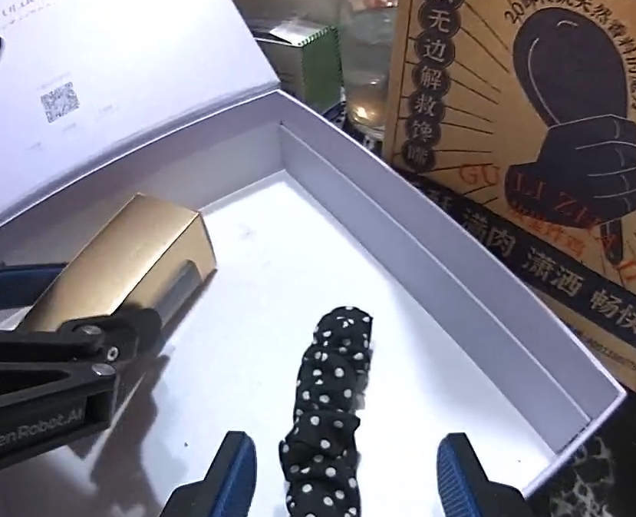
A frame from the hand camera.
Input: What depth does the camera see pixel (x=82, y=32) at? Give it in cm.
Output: 22.4 centimetres.
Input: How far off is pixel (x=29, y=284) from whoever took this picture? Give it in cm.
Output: 17.8 centimetres.
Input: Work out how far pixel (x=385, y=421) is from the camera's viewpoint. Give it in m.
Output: 0.175 metres.
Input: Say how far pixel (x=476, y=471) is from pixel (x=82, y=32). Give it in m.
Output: 0.279 metres.
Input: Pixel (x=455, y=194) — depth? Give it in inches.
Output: 7.4 inches.
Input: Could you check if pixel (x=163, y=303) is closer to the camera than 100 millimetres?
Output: Nope.
